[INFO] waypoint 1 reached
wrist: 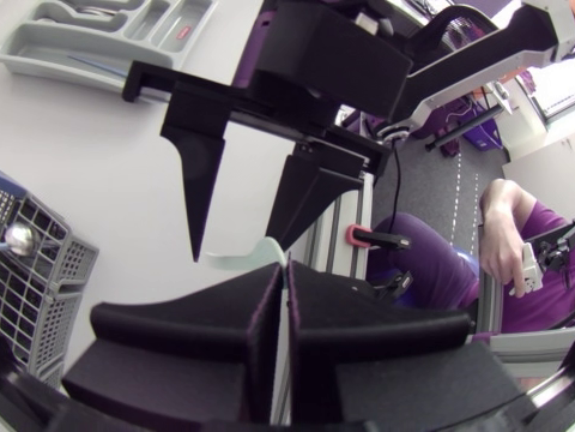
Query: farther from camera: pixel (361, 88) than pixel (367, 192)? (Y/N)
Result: N
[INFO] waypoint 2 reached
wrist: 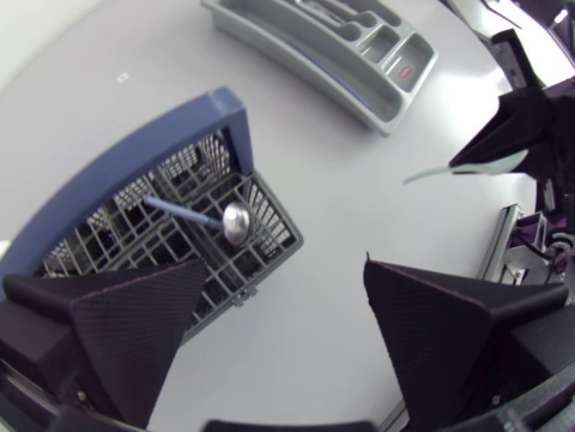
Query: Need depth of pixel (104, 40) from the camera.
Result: 0.33 m
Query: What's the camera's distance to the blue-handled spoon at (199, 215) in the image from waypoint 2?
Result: 0.17 m
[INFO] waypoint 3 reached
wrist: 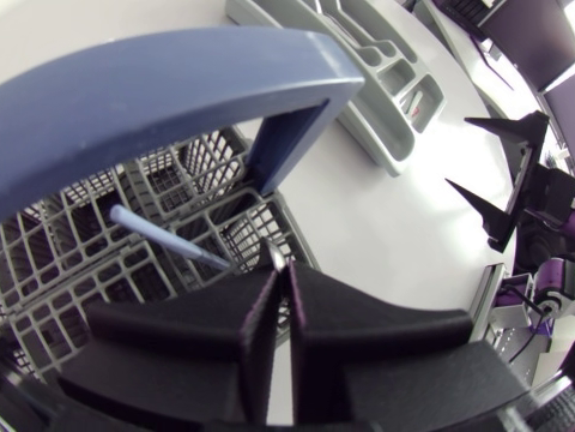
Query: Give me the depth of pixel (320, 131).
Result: 0.08 m
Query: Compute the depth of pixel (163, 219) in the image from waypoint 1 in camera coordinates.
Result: 0.32 m
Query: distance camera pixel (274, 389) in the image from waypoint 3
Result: 0.22 m
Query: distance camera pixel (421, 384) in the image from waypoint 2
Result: 0.06 m
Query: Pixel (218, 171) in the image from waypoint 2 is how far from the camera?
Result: 0.19 m
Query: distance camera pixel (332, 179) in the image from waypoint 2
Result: 0.34 m
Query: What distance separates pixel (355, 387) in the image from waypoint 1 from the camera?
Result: 0.03 m
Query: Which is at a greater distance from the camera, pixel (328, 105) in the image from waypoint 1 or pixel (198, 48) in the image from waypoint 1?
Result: pixel (198, 48) in the image from waypoint 1
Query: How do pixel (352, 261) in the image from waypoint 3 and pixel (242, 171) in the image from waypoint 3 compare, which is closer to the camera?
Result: pixel (242, 171) in the image from waypoint 3
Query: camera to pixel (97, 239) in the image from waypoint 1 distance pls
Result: 0.27 m
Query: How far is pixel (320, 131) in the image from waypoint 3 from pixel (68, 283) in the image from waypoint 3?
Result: 0.12 m
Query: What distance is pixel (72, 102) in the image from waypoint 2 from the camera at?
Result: 0.30 m
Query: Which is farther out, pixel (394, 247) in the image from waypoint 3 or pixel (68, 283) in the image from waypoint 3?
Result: pixel (394, 247) in the image from waypoint 3
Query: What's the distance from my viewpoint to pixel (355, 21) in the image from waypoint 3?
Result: 0.42 m
